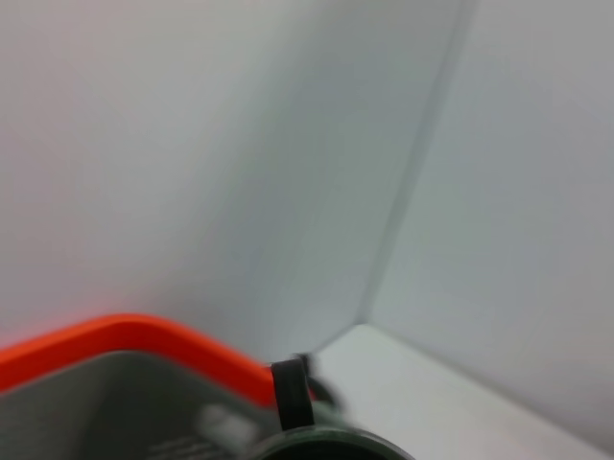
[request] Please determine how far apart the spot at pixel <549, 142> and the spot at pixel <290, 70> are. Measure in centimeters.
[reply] 40.5 centimeters
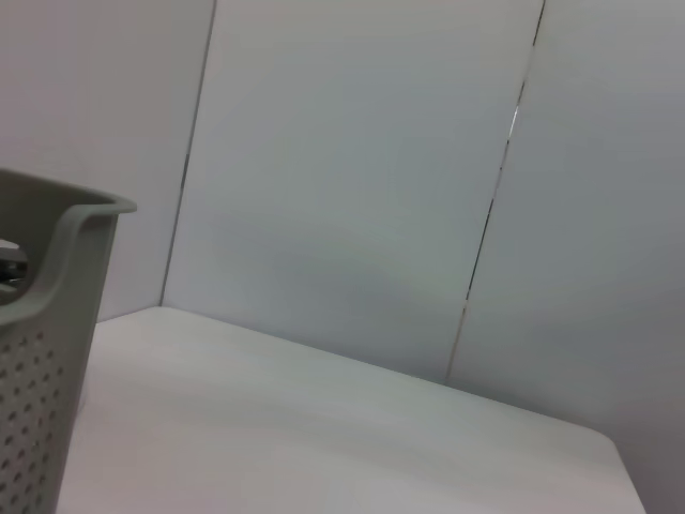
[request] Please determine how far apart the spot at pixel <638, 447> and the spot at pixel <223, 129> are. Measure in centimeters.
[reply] 64.2 centimeters
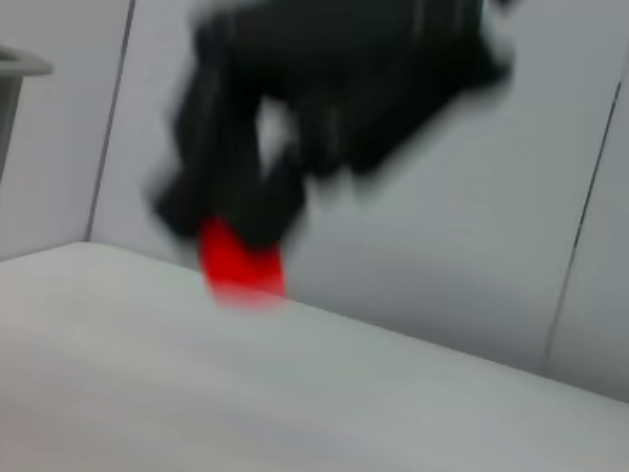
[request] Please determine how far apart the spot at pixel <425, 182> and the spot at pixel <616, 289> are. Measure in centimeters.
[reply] 16.7 centimeters
